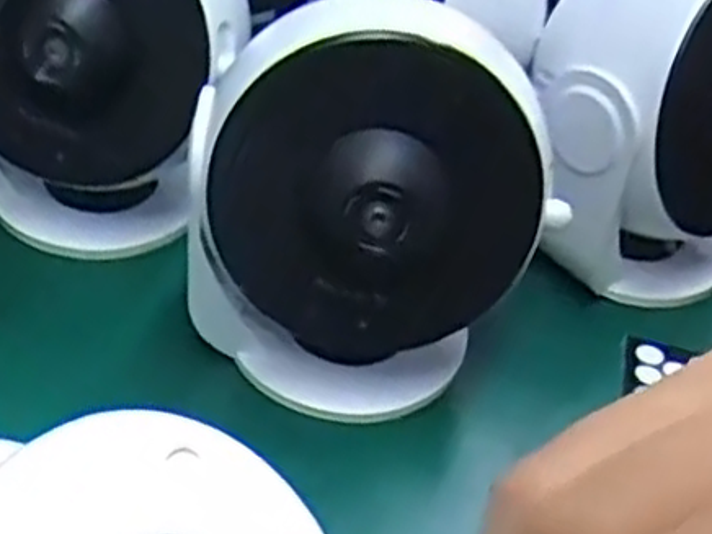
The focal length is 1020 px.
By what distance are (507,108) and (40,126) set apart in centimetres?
16.3

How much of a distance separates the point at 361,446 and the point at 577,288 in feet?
0.34

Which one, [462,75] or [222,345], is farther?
[222,345]

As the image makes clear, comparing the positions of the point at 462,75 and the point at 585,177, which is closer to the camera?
the point at 462,75

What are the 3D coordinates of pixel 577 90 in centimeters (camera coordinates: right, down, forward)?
(7.4, -5.9, 35.0)

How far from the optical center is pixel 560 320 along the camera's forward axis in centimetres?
38.9

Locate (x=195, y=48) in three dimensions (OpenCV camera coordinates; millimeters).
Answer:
(-53, -71, 339)

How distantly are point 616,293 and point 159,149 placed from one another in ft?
0.59

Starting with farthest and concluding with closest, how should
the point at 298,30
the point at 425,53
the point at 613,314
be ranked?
the point at 613,314 > the point at 298,30 > the point at 425,53

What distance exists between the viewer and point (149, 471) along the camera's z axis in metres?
0.16

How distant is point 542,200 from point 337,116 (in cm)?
6.6

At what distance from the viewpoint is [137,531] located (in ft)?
0.50

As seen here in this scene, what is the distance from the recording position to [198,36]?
0.34 meters

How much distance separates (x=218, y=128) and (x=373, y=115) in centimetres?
4.5

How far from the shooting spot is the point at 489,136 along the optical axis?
29.5cm

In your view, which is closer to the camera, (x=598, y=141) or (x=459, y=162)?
(x=459, y=162)

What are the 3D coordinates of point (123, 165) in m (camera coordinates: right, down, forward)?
(-0.080, -0.035, 0.352)

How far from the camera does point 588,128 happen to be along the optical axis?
0.35m

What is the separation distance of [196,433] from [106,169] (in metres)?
0.20

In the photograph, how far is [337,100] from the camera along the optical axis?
11.27 inches

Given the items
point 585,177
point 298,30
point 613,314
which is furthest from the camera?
point 613,314

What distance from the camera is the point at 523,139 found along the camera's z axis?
295mm

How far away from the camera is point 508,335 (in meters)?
0.38
